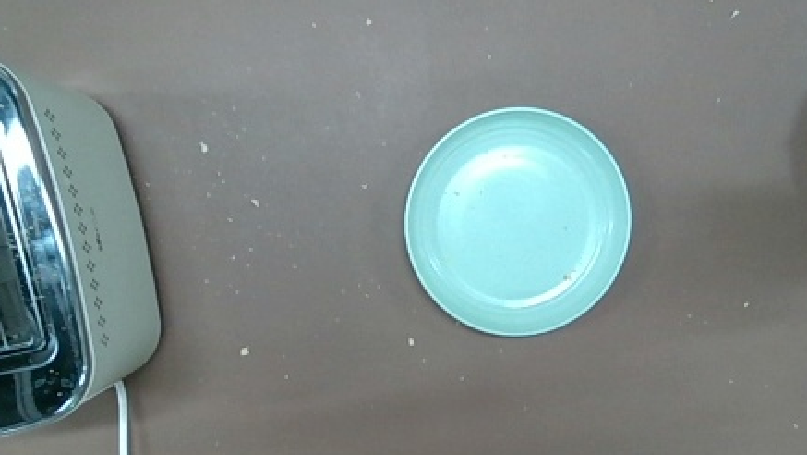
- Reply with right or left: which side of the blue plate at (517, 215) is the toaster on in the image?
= left
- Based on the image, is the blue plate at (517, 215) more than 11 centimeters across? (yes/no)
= Yes.
